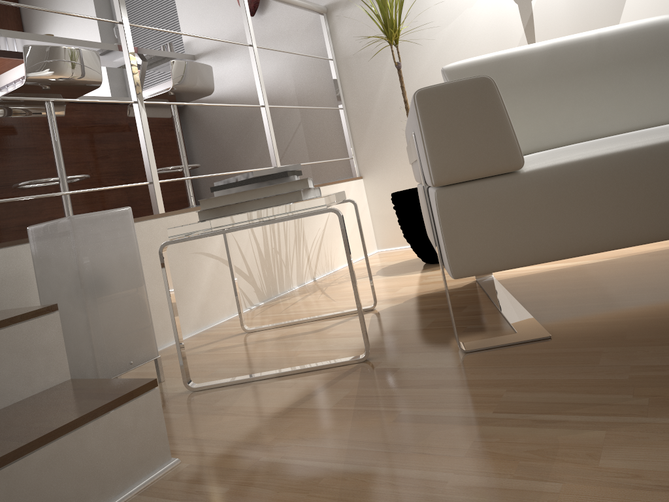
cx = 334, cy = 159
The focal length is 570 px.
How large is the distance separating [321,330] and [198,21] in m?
2.81

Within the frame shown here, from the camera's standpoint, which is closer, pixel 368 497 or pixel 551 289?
pixel 368 497

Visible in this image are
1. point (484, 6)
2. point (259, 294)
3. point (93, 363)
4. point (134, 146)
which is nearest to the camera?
point (93, 363)

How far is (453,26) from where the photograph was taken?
3.04 metres

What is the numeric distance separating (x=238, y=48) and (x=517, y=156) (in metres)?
2.93

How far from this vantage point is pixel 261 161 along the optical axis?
375 cm

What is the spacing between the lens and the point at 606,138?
1.34m

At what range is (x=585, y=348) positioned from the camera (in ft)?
3.76

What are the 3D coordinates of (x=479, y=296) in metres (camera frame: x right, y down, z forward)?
(0.45, 0.42, 1.76)

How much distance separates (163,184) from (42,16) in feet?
7.27

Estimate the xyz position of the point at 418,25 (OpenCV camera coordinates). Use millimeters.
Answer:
(461, -737, 3142)

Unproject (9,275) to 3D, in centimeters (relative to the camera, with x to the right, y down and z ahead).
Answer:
(-89, 32, 156)

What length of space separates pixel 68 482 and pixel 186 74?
2636 mm

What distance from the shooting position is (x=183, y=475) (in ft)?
3.10

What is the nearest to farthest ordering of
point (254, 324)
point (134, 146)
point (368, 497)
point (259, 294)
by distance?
point (368, 497)
point (254, 324)
point (259, 294)
point (134, 146)

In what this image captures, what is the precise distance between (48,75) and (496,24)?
7.10ft

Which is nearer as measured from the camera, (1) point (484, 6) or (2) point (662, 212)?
(2) point (662, 212)

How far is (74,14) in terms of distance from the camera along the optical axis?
1.94 m

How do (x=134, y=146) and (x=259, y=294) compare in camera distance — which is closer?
(x=259, y=294)

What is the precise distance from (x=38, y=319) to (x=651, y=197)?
1198 mm

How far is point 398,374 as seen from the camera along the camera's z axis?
1.21 m

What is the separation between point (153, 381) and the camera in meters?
1.00

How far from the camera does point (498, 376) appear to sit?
109cm
